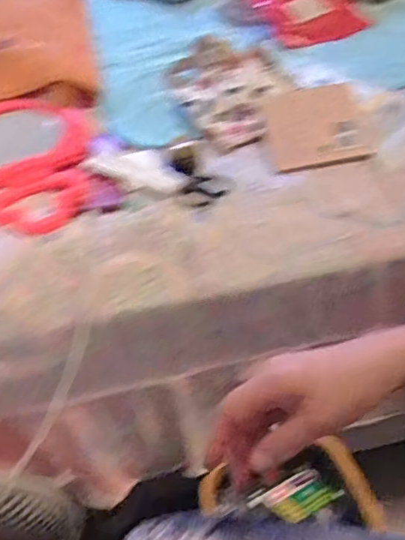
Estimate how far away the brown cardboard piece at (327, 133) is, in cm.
71.7
